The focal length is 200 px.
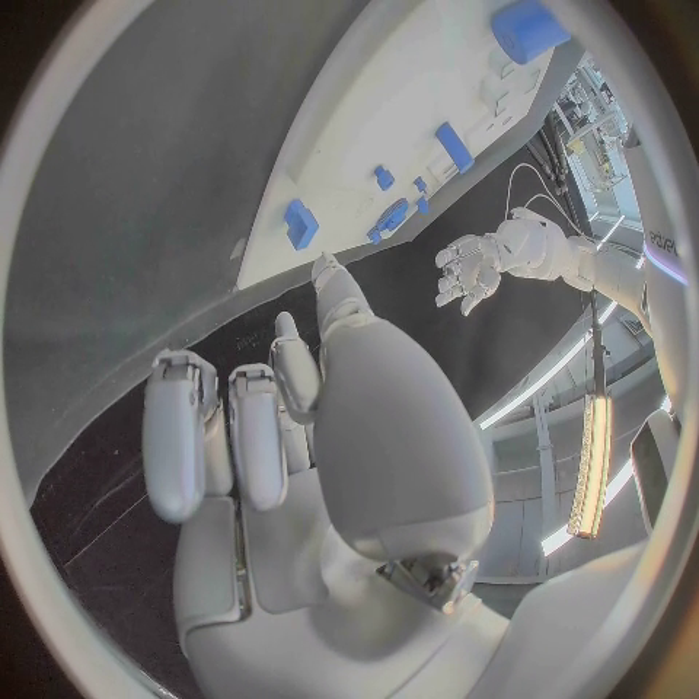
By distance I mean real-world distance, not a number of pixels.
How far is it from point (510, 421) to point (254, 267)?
10.915ft

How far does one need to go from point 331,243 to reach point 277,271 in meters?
0.083

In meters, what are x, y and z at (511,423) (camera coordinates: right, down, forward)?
(2.436, 0.854, 2.150)

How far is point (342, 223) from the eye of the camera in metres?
0.218

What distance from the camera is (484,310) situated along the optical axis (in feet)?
3.177

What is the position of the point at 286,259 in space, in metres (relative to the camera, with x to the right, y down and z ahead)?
(-0.067, -0.084, 0.215)

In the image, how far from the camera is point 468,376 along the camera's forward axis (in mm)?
1097

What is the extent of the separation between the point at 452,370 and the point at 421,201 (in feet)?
3.405

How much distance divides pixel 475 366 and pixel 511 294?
418 mm

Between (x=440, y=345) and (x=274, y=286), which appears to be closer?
(x=274, y=286)

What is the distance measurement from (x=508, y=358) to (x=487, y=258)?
1066 mm

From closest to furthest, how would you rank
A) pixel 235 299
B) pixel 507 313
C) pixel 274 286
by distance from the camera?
pixel 235 299 → pixel 274 286 → pixel 507 313

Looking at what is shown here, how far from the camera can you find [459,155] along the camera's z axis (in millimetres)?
107

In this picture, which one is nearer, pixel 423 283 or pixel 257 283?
pixel 257 283

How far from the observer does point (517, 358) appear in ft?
3.185

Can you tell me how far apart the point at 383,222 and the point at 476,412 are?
132.1 cm

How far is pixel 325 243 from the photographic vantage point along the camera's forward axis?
0.246 metres

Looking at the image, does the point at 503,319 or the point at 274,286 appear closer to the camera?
the point at 274,286

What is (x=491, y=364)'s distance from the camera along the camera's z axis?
103.4cm

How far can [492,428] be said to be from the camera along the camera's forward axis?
226.1cm

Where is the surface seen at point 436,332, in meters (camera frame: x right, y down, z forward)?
(0.547, -0.079, 1.085)

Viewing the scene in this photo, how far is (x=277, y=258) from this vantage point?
0.198 metres

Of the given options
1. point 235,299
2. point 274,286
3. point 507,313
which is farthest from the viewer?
point 507,313
